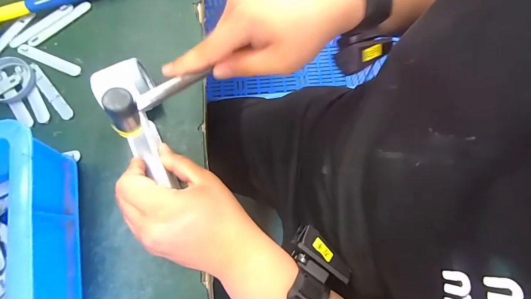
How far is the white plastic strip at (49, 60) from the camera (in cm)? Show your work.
Opposite edges: (17, 47), (80, 73)
Physical size ≈ 8.8 cm
Size in pixels = √((80 − 17)² + (73 − 47)²) = 68 px
Focal length ≈ 280 px
Distance = focal length × physical size / size in pixels = 280 × 8.8 / 68 = 36.2 cm
